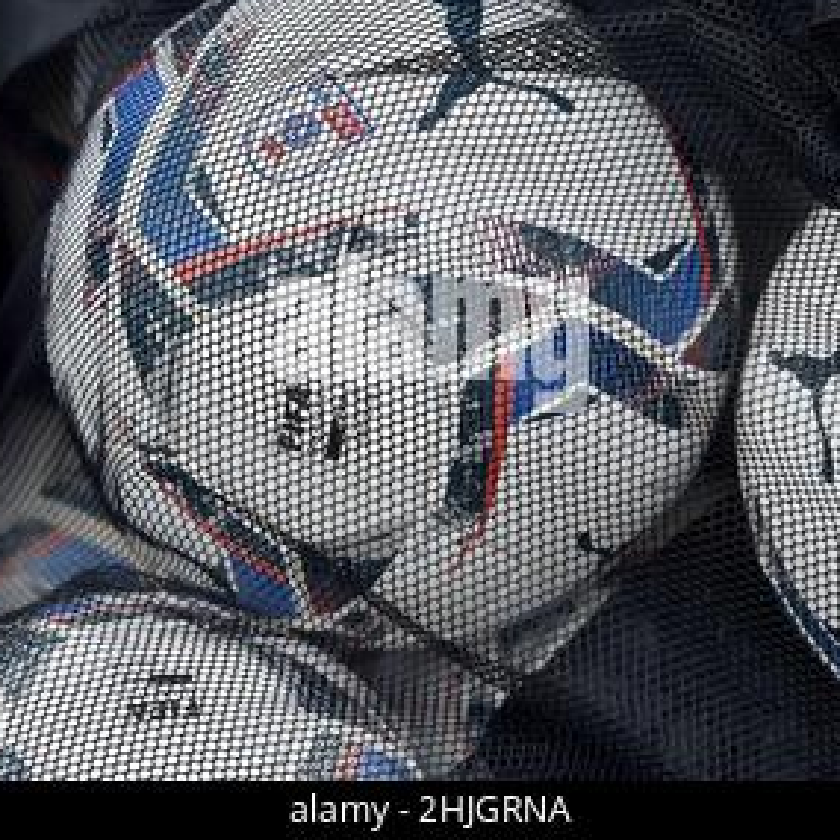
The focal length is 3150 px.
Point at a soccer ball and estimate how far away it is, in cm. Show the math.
Pixel: (393, 302)
Endpoints: (145, 60), (629, 537)
Apparent size = sqrt((629 - 145)^2 + (537 - 60)^2) = 680 px
True size: about 21.5 cm
Distance = focal length * true size / apparent size = 3150 * 21.5 / 680 = 99.6 cm
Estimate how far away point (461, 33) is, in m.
1.010
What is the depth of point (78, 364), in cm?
104.8
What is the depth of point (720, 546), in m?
1.021
